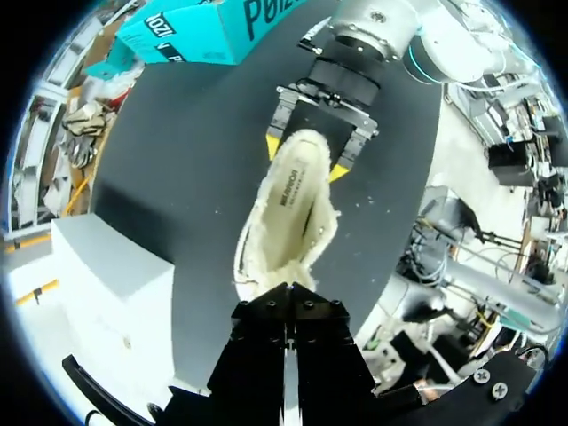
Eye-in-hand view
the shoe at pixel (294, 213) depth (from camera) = 26.4 cm.
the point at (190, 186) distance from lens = 26.6 cm.
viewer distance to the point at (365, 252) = 29.5 cm.
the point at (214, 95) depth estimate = 25.1 cm.
